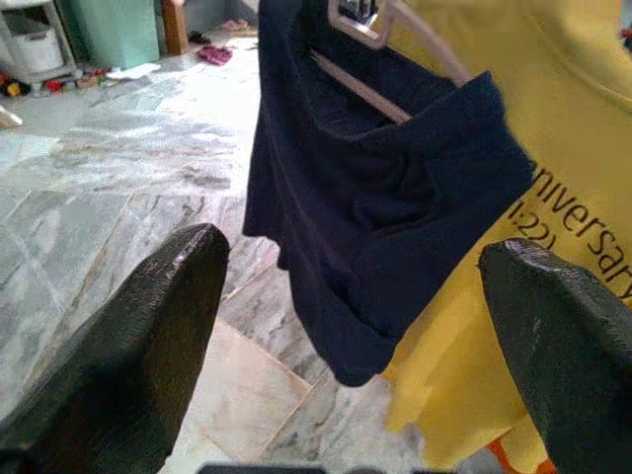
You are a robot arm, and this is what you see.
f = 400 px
Tell me if the spot at pixel (169, 214) is nearer to the camera than 50 centimetres.
(A) Yes
(B) No
-> B
For my depth test, please say which of the spot at pixel (574, 362) and the spot at pixel (384, 456) is the farther object.
(A) the spot at pixel (384, 456)
(B) the spot at pixel (574, 362)
-> A
Work out which of the spot at pixel (76, 300) and the spot at pixel (178, 404) is closer to the camera.
(A) the spot at pixel (178, 404)
(B) the spot at pixel (76, 300)
-> A
Give me the direct distance from the spot at pixel (574, 362) to the spot at pixel (169, 214).
(A) 67.2 centimetres
(B) 129.6 centimetres
(C) 250.0 centimetres
-> B
More than 20 centimetres between the camera and the spot at pixel (355, 191)?
(A) Yes
(B) No
-> A
camera to the spot at pixel (511, 366) distance pls
(A) 13.9 centimetres
(B) 8.9 centimetres
-> B
Distance between the spot at pixel (355, 191) and the spot at pixel (511, 366) please
(A) 43.6 centimetres
(B) 89.1 centimetres
(C) 21.3 centimetres
-> C
